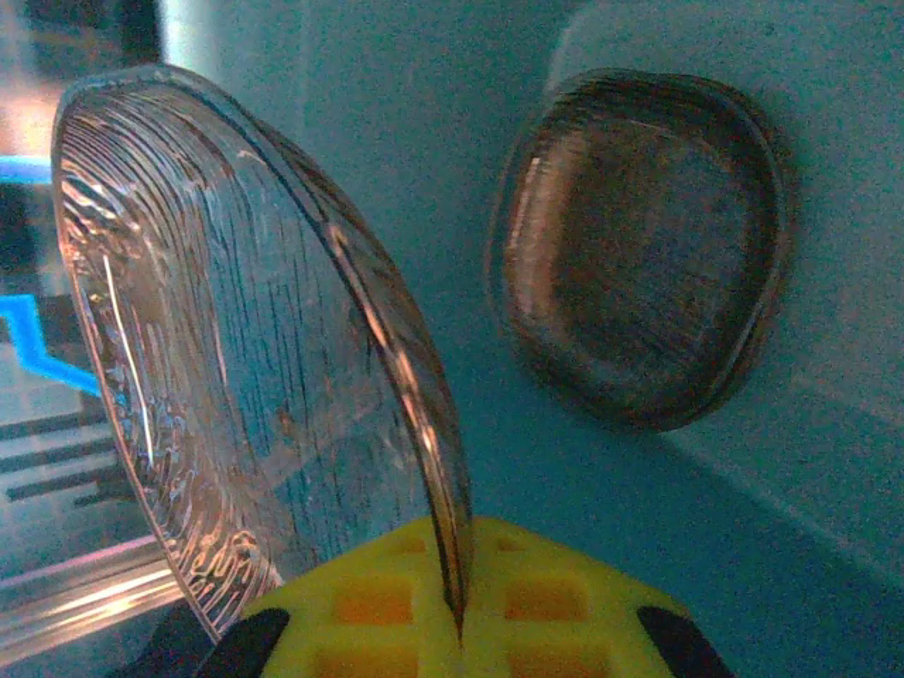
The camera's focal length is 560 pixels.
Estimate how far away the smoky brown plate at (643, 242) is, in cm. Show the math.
Real size ≈ 14.6 cm
Opposite edges: (618, 425), (656, 74)
Size in pixels = √((656 - 618)² + (425 - 74)²) = 353 px
Distance = focal length · real size / size in pixels = 560 · 14.6 / 353 = 23.2 cm
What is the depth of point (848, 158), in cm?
18.7
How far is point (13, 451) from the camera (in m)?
0.461
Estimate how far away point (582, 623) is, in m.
0.060
